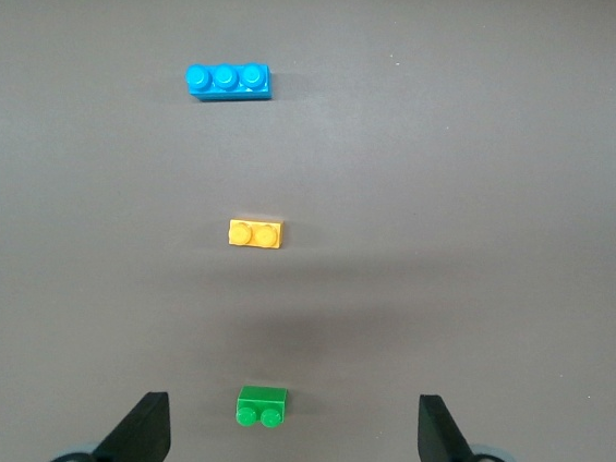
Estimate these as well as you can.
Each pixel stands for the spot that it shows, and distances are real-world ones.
Q: Find the distance between pixel column 397, row 208 and pixel column 86, row 294. No need to be exact.
A: about 437 mm
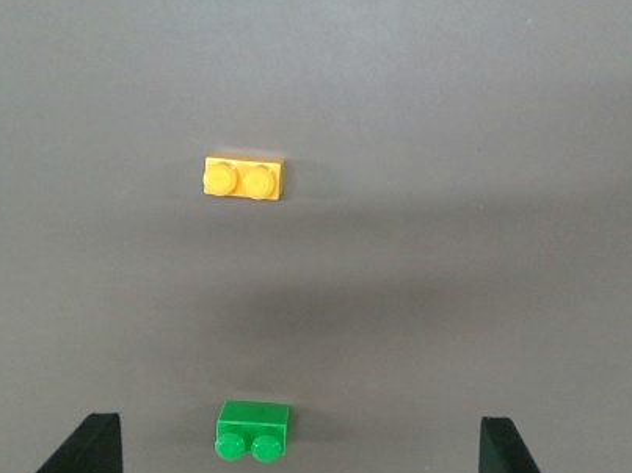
Q: Find the distance between pixel column 32, row 105 and pixel column 430, row 46. No need to be exact.
A: about 352 mm
